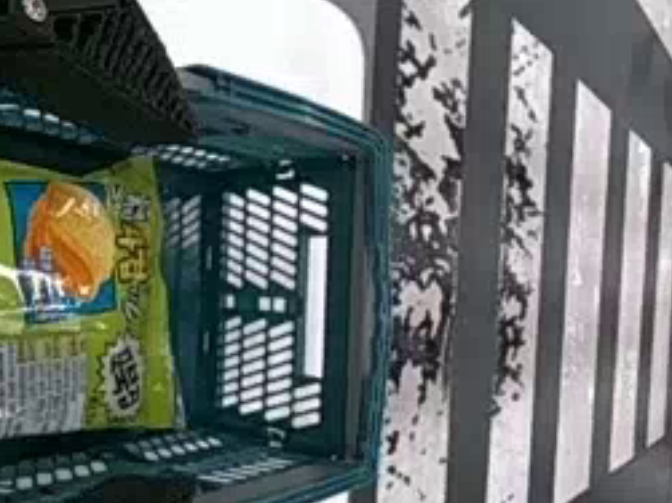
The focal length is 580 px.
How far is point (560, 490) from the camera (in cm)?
309.9
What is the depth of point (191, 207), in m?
0.41
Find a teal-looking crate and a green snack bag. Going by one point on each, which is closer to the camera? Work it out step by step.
Teal-looking crate: pixel (277, 191), depth ≈ 38.2 cm
Green snack bag: pixel (46, 292), depth ≈ 29.0 cm
Depths: 29.0 < 38.2
Closer to the camera: green snack bag
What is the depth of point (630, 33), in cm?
363.2
